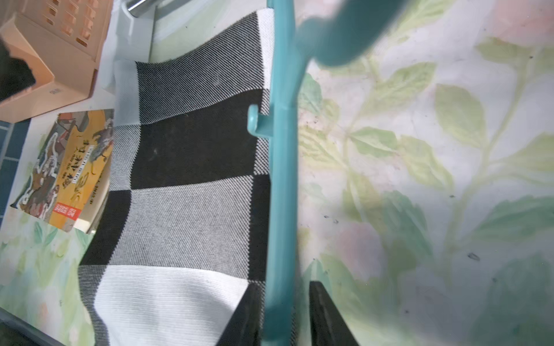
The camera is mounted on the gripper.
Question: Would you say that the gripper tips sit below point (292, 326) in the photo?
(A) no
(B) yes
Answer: (A)

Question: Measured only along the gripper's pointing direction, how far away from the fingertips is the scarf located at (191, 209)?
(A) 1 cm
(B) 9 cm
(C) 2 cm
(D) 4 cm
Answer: (B)

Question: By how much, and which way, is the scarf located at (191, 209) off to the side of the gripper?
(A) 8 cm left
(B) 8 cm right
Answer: (A)

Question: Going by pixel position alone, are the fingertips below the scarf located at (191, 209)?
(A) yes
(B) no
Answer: (A)

